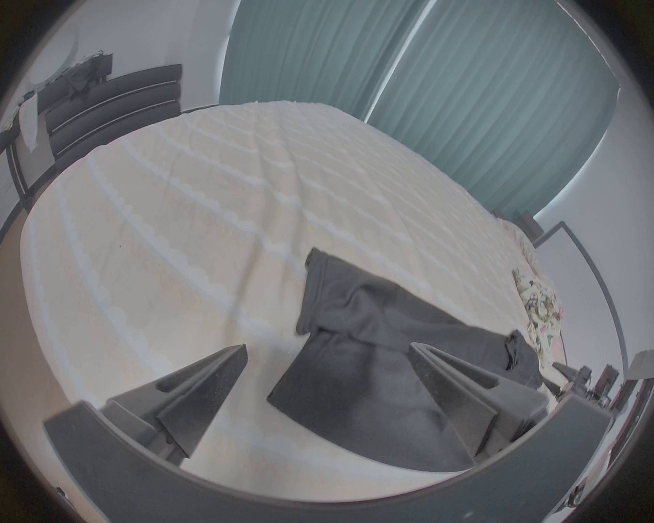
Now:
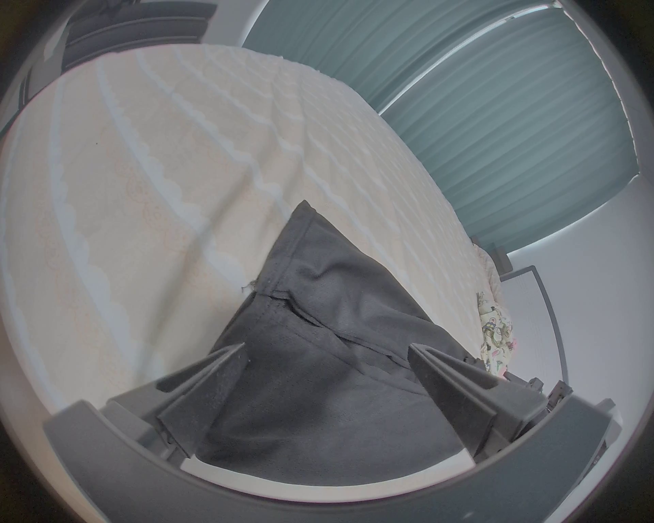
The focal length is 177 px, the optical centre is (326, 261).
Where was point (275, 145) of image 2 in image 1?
[273, 202]
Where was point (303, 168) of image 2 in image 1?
[304, 215]
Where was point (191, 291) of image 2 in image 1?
hidden
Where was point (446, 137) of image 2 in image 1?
[436, 120]
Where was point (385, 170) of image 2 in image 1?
[384, 181]
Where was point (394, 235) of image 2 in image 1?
[407, 247]
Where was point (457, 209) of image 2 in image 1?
[470, 187]
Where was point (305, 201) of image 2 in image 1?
[314, 248]
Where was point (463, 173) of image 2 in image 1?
[465, 150]
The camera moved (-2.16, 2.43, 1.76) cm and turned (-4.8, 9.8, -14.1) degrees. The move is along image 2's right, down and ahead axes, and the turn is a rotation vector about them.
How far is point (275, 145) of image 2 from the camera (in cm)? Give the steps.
In image 1: (273, 202)
Lens distortion: too large to triangulate
Estimated depth ≈ 18.5 cm
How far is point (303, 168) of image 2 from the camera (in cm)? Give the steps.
In image 1: (304, 215)
Lens distortion: too large to triangulate
Estimated depth ≈ 20.1 cm
